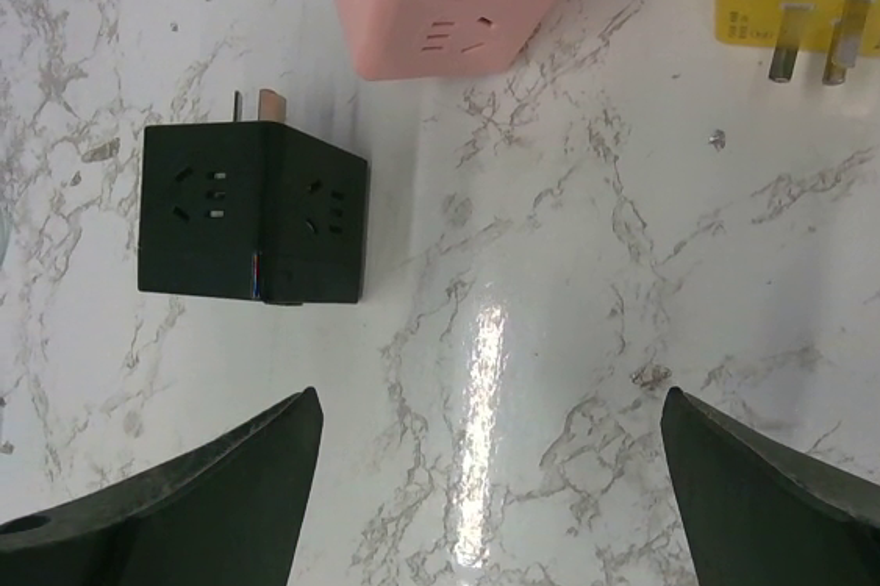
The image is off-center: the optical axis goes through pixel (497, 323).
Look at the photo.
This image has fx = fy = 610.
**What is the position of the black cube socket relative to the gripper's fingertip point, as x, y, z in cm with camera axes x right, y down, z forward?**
(-7.6, -5.7, 4.6)

